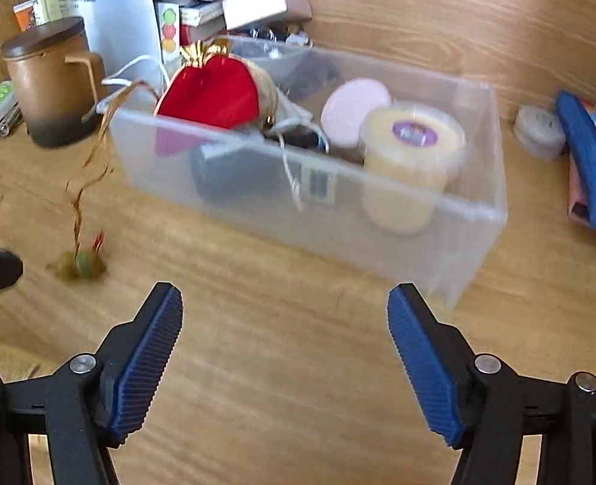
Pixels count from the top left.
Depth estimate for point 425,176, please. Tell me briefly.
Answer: Seen from the camera, point 425,176 lies at a depth of 0.194 m.
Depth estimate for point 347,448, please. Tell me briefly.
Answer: Seen from the camera, point 347,448 lies at a depth of 0.153 m.
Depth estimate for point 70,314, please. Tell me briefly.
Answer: Seen from the camera, point 70,314 lies at a depth of 0.190 m.
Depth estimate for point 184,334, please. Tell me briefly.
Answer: Seen from the camera, point 184,334 lies at a depth of 0.191 m.
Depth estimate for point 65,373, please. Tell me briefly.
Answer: Seen from the camera, point 65,373 lies at a depth of 0.067 m.
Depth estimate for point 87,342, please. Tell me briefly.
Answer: Seen from the camera, point 87,342 lies at a depth of 0.180 m.
